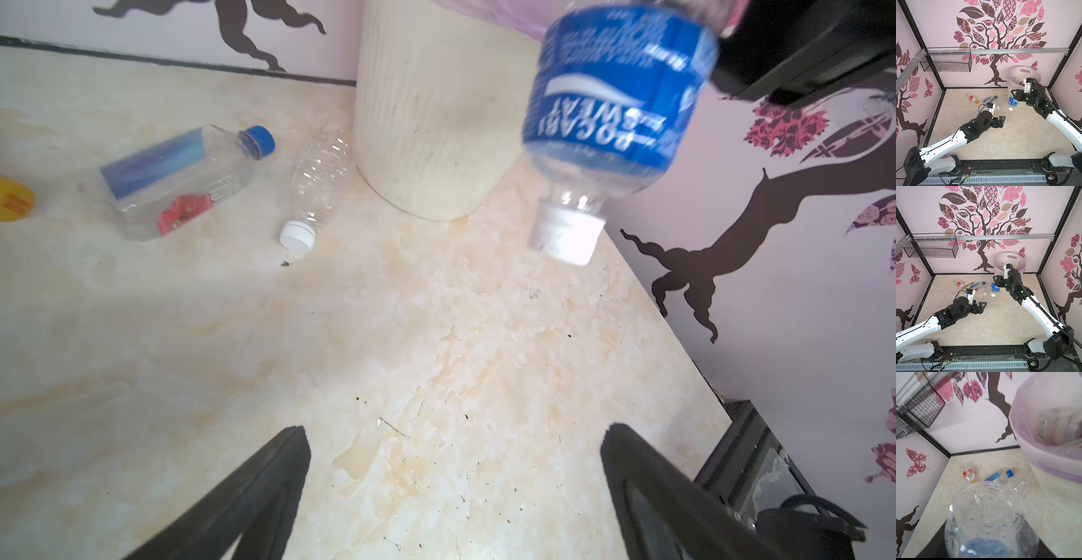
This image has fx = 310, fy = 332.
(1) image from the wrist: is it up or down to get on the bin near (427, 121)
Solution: up
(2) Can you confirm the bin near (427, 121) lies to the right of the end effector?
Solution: no
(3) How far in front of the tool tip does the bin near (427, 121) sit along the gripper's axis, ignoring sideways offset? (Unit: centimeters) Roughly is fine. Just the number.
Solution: 29
